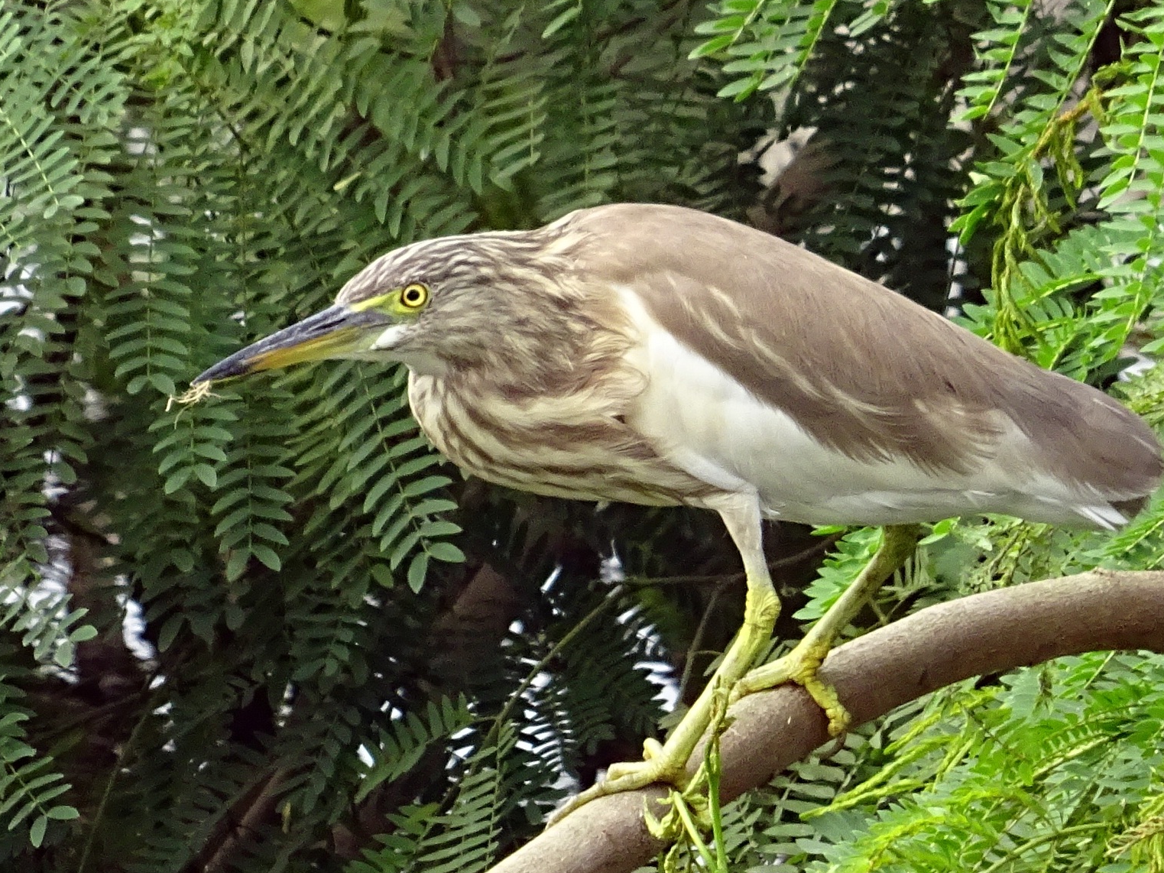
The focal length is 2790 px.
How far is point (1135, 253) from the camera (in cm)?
114.7
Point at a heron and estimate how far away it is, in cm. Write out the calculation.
Pixel: (721, 408)
Edge pixels: (207, 369), (1141, 501)
Size in pixels = √((1141 − 207)² + (501 − 369)²) = 943 px
Actual size ≈ 39.0 cm
Distance = focal length × actual size ÷ size in pixels = 2790 × 39.0 ÷ 943 = 115.4 cm
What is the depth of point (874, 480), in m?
1.155
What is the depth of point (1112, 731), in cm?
112.6
